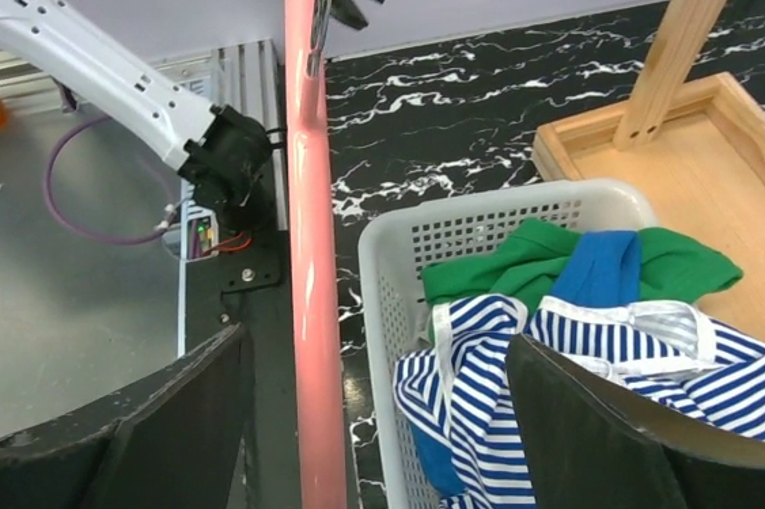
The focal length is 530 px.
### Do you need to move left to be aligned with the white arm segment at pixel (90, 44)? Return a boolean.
true

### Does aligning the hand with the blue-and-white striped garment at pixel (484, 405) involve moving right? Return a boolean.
true

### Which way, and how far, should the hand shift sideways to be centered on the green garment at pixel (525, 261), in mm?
135 millimetres right, roughly.

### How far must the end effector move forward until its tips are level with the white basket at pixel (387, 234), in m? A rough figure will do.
Close to 0.27 metres.

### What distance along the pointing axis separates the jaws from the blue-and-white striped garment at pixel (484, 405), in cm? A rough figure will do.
It's 7 centimetres.

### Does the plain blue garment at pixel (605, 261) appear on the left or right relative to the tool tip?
I'm going with right.

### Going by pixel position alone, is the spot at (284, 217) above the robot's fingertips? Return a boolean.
True.

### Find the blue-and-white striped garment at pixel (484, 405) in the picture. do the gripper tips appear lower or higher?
In the picture, the gripper tips appear higher than the blue-and-white striped garment at pixel (484, 405).

